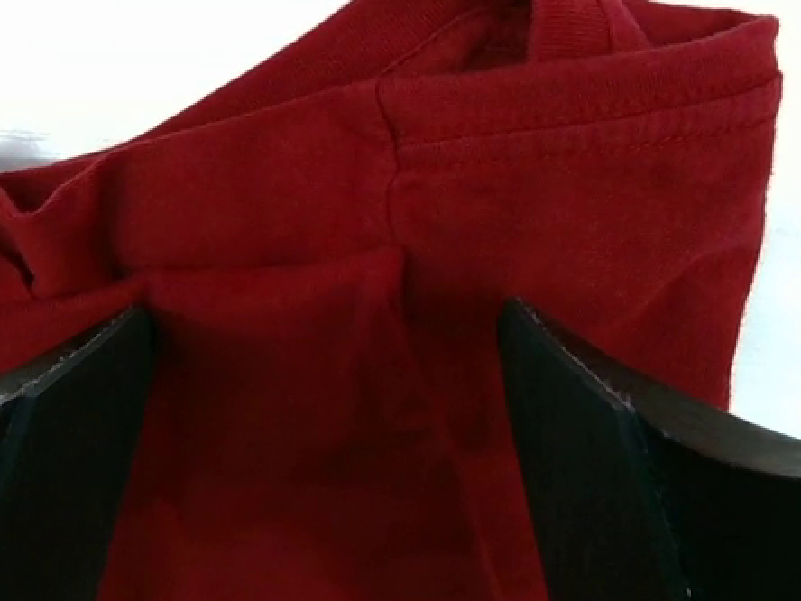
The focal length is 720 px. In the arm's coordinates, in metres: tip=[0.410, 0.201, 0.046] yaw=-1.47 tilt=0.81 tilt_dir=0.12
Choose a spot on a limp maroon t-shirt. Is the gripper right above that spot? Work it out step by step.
Limp maroon t-shirt: at (497, 129)
Where the gripper would land: (325, 321)
Offset right in the image ~ 0.033 m
Offset up in the image ~ 0.038 m
Image right, in the arm's axes = (cos(yaw), sin(yaw)) = (cos(-1.47), sin(-1.47)) = (0.101, -0.995)
Image up, in the arm's axes = (-sin(yaw), cos(yaw)) = (0.995, 0.101)
Move = offset right * image right + offset up * image up = 0.033 * (0.101, -0.995) + 0.038 * (0.995, 0.101) = (0.041, -0.029) m
Target = tip + move = (0.410, 0.201) + (0.041, -0.029) = (0.451, 0.172) m
Distance to move = sqrt(0.041**2 + (-0.029)**2) = 0.050 m
Lined up (within 0.02 m)? 0.050 >= 0.02, so no
